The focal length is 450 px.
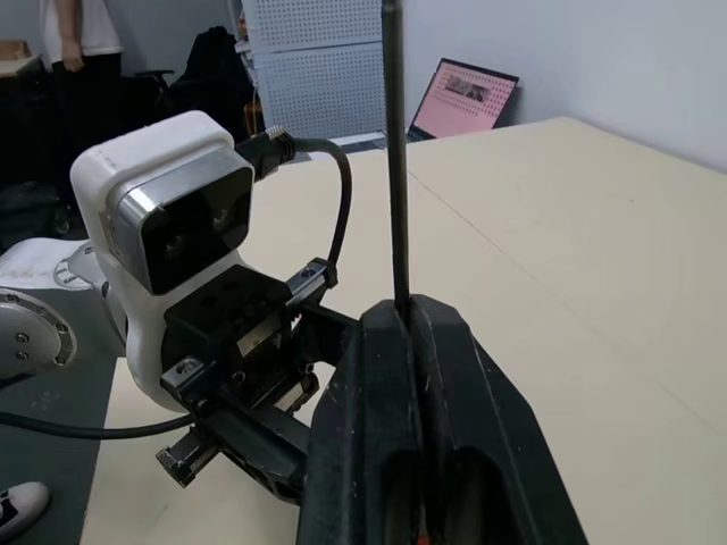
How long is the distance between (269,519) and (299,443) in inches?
5.55

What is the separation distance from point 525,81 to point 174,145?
947mm

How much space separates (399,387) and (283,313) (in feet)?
0.382

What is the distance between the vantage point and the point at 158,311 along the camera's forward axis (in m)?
0.168

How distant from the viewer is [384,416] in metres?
0.062

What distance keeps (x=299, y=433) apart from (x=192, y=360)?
0.048 meters

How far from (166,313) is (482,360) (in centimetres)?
13.2

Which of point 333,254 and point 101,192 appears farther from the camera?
point 333,254

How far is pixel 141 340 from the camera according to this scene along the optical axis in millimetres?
171

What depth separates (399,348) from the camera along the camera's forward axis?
0.237 ft

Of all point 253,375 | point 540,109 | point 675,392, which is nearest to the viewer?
point 253,375

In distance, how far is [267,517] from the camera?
243 mm

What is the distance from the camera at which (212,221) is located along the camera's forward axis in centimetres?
15.0

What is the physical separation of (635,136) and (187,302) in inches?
31.02

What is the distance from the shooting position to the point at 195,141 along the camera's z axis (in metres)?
0.137

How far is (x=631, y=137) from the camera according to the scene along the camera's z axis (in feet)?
2.392

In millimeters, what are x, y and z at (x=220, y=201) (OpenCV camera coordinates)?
(-45, -23, 145)

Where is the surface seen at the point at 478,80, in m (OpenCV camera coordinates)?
(0.273, -0.444, 1.026)

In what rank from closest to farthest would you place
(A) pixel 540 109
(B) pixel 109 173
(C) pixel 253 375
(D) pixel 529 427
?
(D) pixel 529 427 < (B) pixel 109 173 < (C) pixel 253 375 < (A) pixel 540 109

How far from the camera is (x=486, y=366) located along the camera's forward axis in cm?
7.0

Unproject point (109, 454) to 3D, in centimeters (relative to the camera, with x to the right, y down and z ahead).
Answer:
(-16.0, 11.7, 28.4)

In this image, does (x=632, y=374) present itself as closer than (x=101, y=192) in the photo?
No

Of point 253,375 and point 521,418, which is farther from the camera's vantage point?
point 253,375
